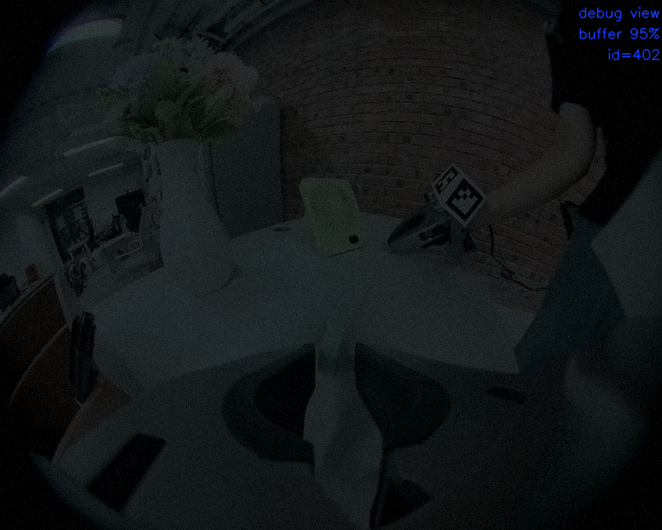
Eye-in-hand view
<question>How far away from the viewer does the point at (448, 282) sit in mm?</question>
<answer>238</answer>
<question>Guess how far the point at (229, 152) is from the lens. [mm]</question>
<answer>599</answer>
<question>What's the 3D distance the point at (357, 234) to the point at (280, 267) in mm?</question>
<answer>178</answer>
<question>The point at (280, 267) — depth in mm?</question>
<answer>263</answer>
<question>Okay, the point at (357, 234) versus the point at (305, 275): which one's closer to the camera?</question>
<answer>point at (305, 275)</answer>
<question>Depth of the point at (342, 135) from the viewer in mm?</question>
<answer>741</answer>
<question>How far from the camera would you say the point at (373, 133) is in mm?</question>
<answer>671</answer>
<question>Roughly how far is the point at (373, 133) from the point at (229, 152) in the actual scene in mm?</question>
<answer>758</answer>
